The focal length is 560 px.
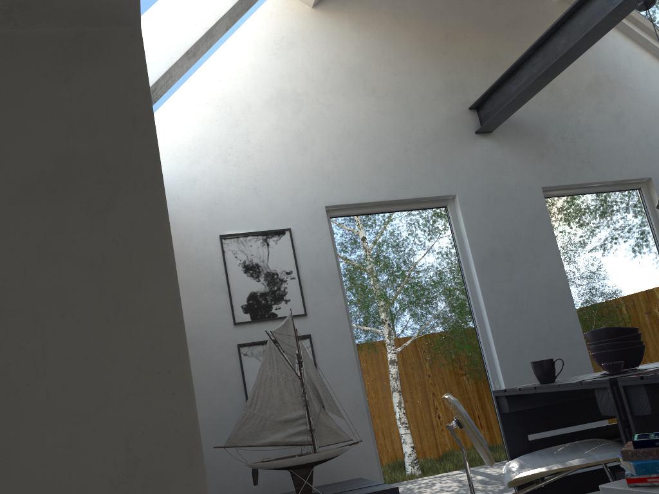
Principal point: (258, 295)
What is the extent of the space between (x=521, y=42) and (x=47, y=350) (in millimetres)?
4430

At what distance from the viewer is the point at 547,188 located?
4154mm

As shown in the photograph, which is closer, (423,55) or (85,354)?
(85,354)

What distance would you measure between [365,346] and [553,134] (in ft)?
7.37

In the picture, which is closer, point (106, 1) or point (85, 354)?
point (85, 354)

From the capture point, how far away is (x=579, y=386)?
90.0 inches

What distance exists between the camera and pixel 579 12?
316cm

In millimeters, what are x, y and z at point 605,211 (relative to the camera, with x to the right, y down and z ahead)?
(2627, -634, 4263)

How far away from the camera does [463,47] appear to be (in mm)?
4265

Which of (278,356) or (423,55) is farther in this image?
(423,55)

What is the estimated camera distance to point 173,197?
3574 millimetres

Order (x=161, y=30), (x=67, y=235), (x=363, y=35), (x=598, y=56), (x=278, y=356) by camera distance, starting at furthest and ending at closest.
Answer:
(x=598, y=56), (x=363, y=35), (x=278, y=356), (x=161, y=30), (x=67, y=235)

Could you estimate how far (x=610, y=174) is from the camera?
4.25 metres

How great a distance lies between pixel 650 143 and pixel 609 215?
2.35ft

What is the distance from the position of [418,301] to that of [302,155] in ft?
4.12

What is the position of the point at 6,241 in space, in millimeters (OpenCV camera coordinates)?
(-703, -149, 1563)

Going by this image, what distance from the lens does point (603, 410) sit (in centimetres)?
219

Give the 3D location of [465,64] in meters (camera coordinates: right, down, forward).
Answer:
(1.57, -1.73, 4.23)

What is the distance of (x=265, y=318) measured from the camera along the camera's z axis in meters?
3.50

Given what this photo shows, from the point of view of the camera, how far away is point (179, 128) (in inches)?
145

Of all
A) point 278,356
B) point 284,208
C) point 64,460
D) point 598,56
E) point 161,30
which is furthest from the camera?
point 598,56

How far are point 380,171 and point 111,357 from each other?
2854 mm

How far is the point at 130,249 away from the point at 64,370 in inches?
15.2
